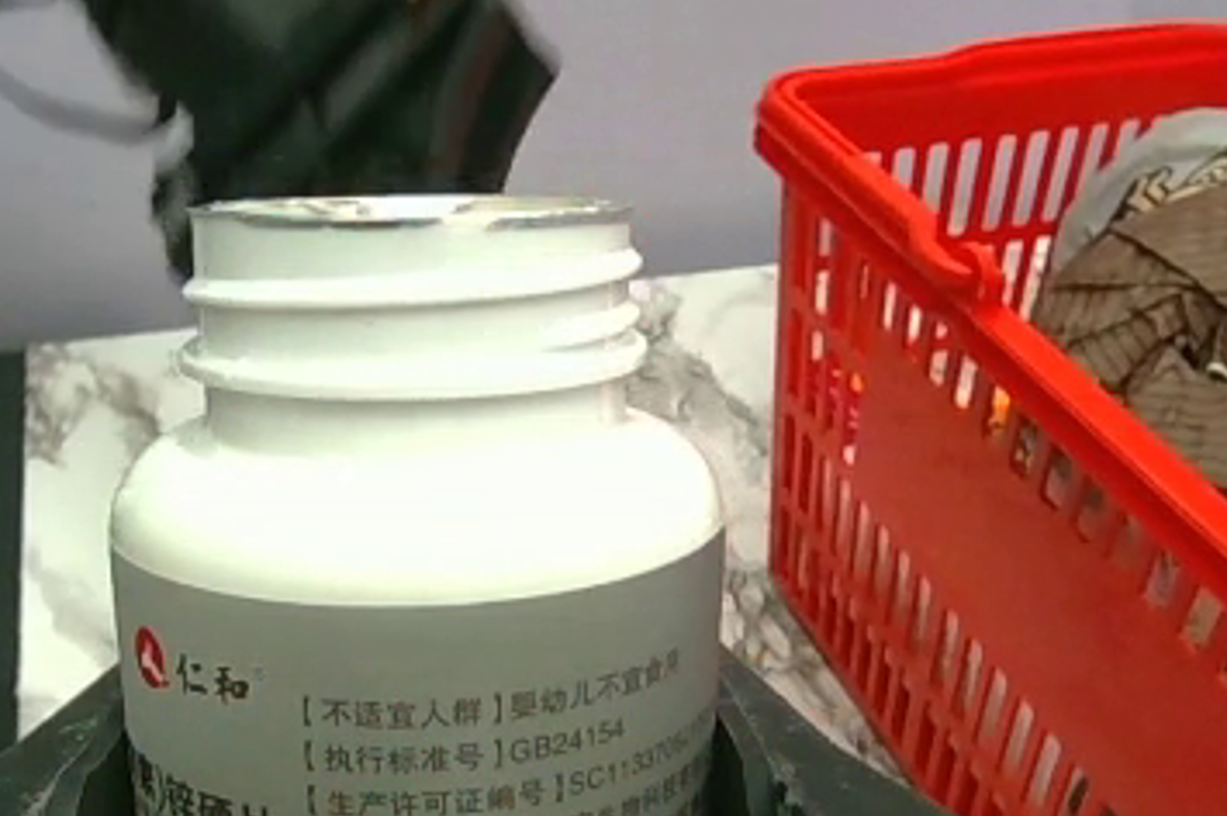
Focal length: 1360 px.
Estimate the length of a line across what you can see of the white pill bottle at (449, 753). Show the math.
Actual size ≈ 4.6 cm
Opposite edges: (133, 753), (710, 753)
Size in the image = 710 - 133 = 577 px
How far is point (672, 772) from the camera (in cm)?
10.6
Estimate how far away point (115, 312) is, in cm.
83.0
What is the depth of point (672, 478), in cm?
10.5
